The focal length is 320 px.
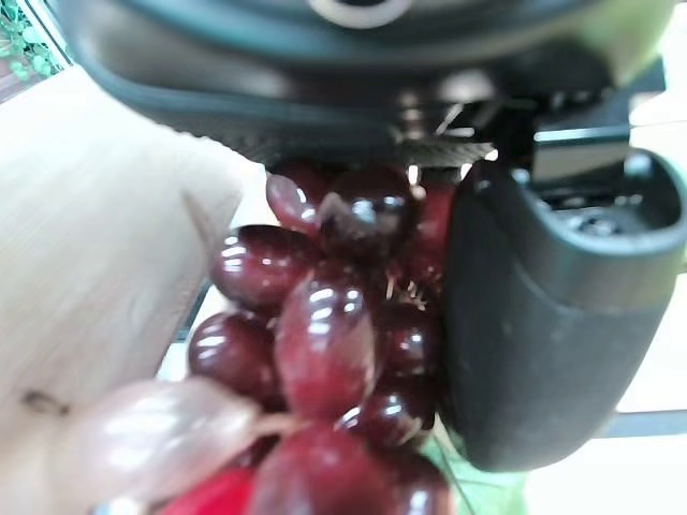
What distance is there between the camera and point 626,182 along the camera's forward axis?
0.173ft

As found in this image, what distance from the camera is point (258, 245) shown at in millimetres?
74

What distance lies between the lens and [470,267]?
60 millimetres

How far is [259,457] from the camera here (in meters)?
0.069

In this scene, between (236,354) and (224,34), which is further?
(236,354)

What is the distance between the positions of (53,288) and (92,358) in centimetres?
1.9

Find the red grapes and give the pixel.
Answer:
(323, 342)

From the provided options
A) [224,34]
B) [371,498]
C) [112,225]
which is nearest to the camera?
[224,34]

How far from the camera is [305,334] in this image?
6.6 cm

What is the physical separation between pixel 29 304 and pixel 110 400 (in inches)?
1.19

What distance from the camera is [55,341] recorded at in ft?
0.240

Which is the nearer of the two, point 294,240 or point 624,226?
point 624,226

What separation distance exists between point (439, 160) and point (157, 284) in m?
0.087

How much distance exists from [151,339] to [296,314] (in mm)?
53

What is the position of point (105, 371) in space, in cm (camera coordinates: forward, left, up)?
(8.1, 6.4, -2.6)

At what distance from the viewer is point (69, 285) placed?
0.078 m

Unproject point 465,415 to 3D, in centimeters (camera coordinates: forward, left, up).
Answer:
(7.1, -2.3, -3.3)

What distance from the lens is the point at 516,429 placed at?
6.4 cm
